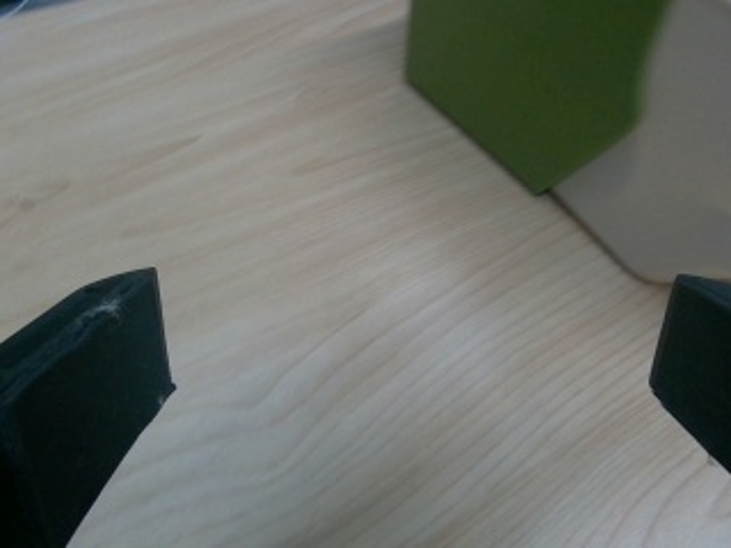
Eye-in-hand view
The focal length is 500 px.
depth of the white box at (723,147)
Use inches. About 6.7 in.
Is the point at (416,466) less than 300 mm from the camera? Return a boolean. True
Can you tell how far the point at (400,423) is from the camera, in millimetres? About 187 mm.
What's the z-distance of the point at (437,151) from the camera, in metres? About 0.274 m.
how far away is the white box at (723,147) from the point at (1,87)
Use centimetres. About 38.2 cm.
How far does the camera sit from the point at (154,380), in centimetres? About 8.2 cm.
